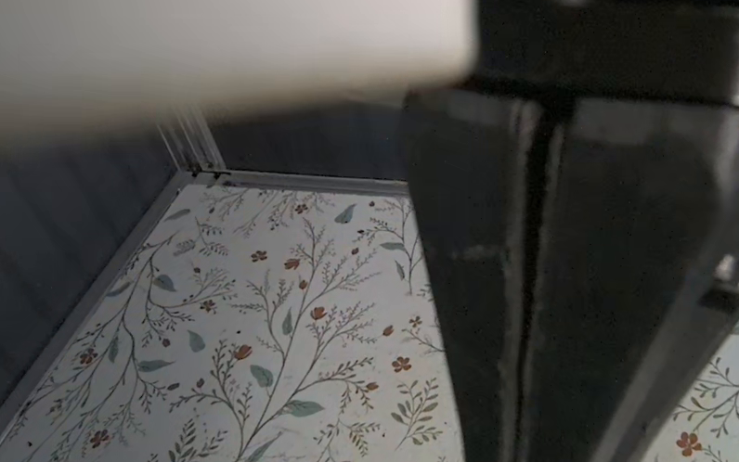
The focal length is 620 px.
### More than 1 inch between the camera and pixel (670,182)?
Yep.

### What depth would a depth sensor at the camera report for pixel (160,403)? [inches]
Around 23.1 inches.

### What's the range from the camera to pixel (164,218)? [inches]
Around 30.3 inches.

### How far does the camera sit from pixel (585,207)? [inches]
Around 2.7 inches.

